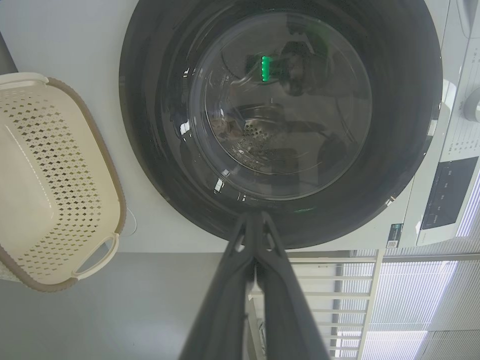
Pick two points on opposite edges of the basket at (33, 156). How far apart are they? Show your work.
Physical span ≈ 28.5 cm
Edge pixels: (33, 73), (33, 288)
Apparent span = 288 - 73 = 215 px
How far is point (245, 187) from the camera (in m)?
0.442
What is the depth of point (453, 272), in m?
1.401
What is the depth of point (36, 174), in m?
0.434
